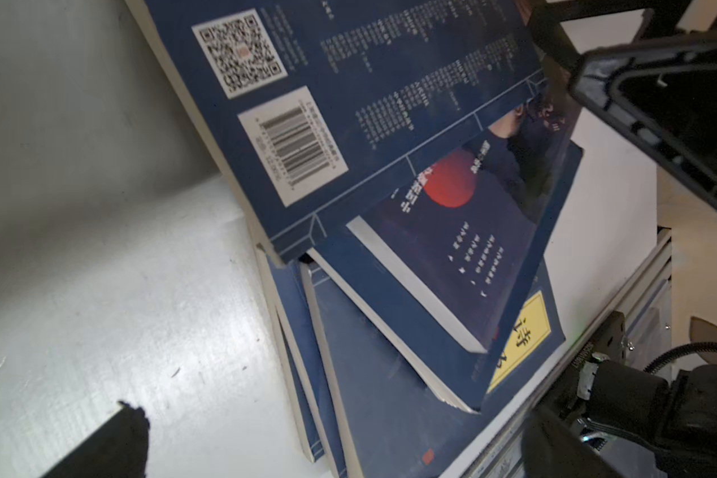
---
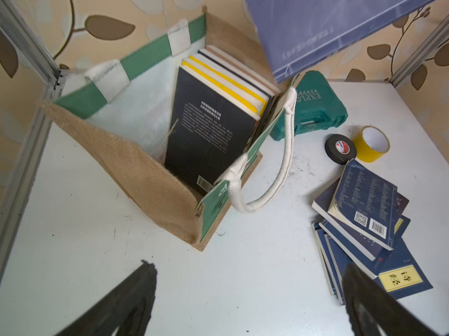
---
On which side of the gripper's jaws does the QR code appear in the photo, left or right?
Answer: Right.
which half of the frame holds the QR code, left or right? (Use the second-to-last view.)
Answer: Left.
